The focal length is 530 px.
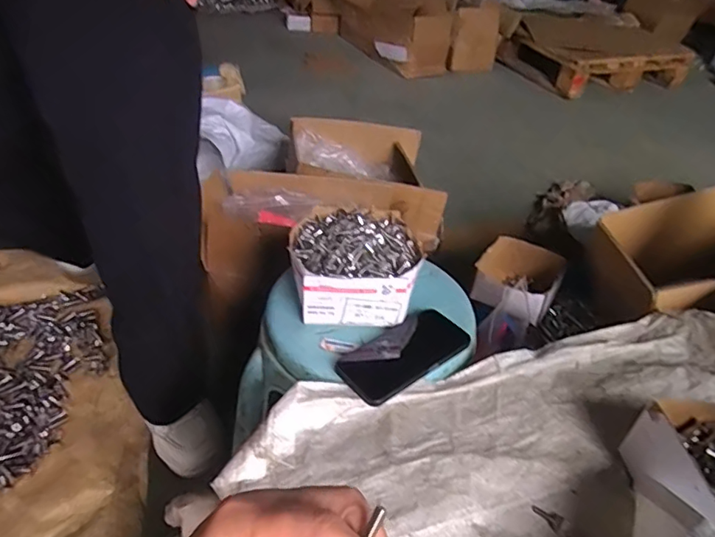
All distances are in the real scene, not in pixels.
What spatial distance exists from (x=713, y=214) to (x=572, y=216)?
0.55m

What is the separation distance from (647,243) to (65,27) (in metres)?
0.94

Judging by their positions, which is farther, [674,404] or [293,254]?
[293,254]

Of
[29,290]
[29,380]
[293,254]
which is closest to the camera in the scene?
[293,254]

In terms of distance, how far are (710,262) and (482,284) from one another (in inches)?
15.98

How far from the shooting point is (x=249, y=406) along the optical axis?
0.74 meters

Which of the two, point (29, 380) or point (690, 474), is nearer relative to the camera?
point (690, 474)

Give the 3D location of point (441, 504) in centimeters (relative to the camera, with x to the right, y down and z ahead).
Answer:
(7.7, 21.6, 48.7)

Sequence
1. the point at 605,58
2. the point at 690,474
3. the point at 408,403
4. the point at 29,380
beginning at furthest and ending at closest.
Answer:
the point at 605,58 → the point at 29,380 → the point at 408,403 → the point at 690,474

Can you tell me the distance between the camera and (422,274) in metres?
0.76

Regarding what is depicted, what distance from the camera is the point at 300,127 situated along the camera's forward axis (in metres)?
1.34

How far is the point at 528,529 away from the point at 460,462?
0.08 m

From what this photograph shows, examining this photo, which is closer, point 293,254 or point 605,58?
point 293,254

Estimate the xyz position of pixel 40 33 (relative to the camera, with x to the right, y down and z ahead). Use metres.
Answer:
(-0.368, -0.272, 0.615)

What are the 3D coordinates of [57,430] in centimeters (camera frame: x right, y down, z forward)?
(-49.7, 26.8, 87.8)

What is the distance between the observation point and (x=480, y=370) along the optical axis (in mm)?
632

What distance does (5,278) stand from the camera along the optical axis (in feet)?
3.82

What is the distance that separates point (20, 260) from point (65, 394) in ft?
1.46

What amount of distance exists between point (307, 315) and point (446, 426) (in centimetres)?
21.2

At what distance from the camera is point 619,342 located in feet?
2.33

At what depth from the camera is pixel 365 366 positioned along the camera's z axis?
0.72m

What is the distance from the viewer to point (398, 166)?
1.43 m

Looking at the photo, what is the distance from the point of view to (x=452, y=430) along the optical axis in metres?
0.57
